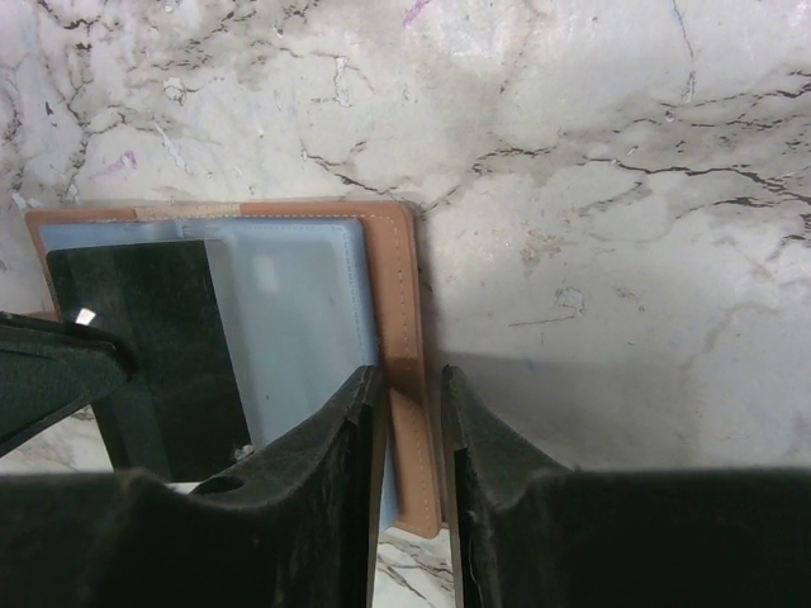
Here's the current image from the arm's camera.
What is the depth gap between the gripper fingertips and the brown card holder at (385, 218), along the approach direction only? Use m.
0.027 m.
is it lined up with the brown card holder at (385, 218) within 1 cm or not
No.
